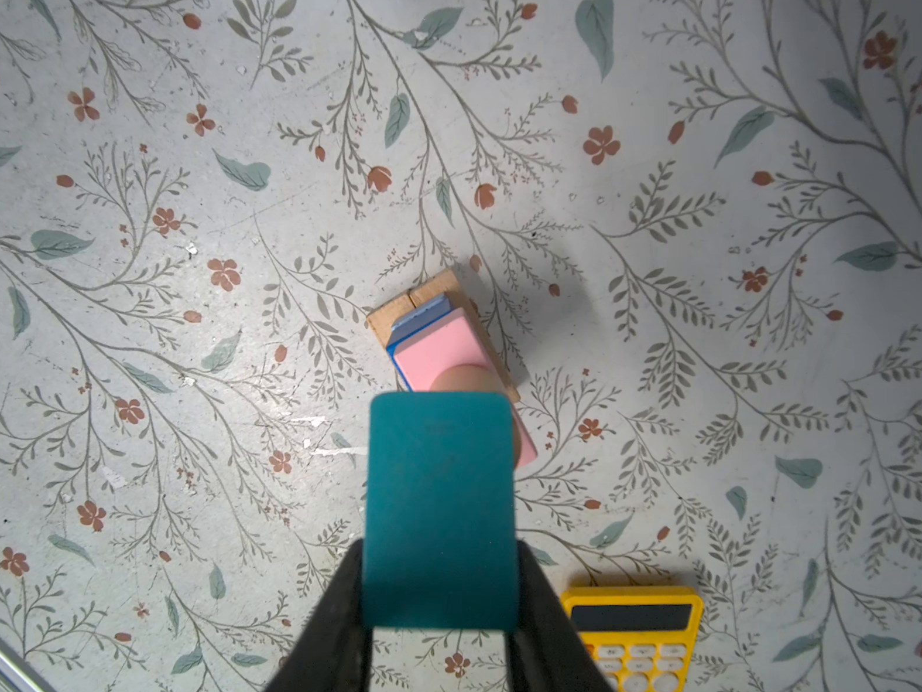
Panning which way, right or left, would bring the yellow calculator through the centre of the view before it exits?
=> right
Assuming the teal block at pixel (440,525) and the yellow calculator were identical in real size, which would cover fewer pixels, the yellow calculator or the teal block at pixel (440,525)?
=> the yellow calculator
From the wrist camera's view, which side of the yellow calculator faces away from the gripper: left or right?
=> right
